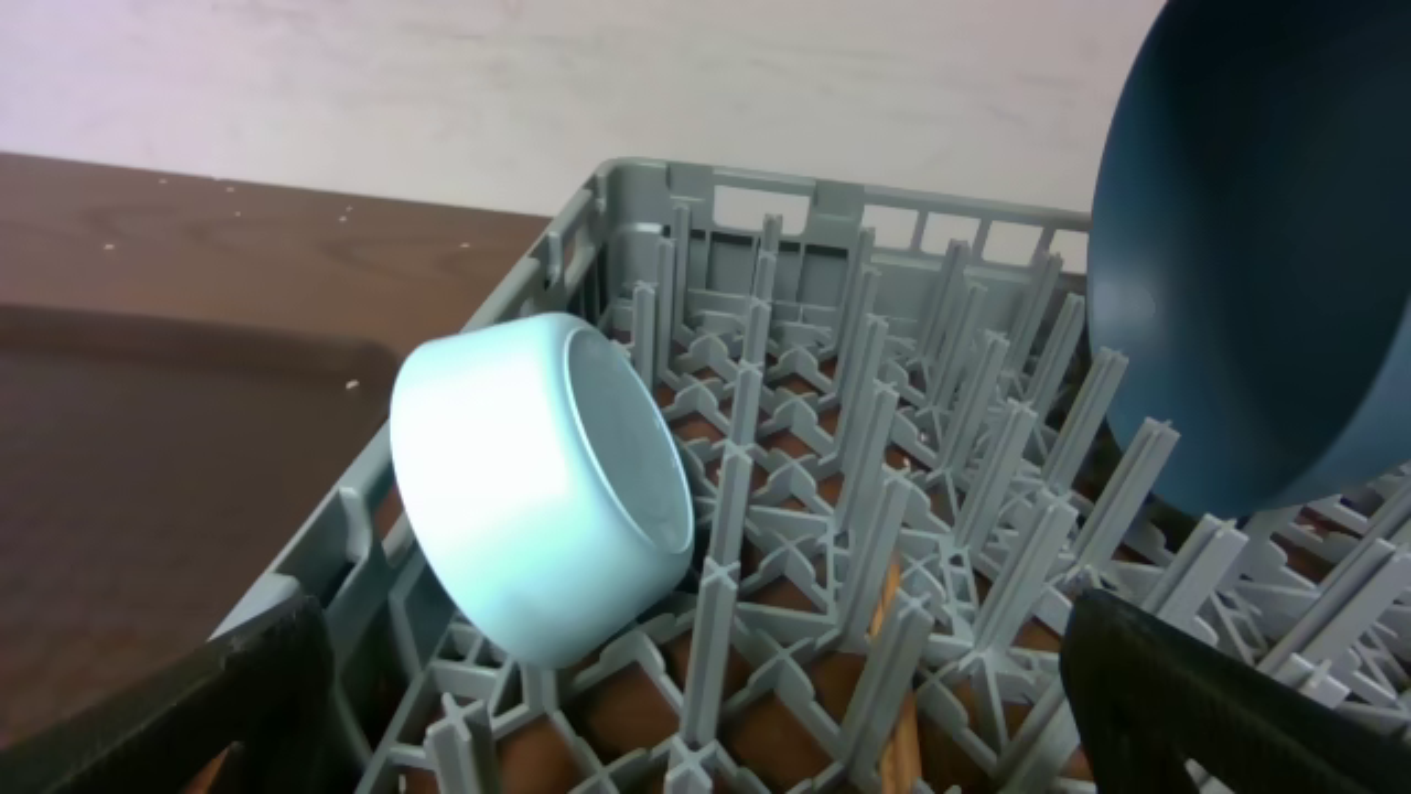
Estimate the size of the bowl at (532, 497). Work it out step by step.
Actual size ≈ 10.4 cm
Edge pixels: (467, 333), (617, 633)
Apparent size = √((617 − 467)² + (633 − 333)²) = 335 px
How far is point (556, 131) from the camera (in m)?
0.578
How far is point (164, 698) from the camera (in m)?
0.064
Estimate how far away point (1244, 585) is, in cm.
30.9
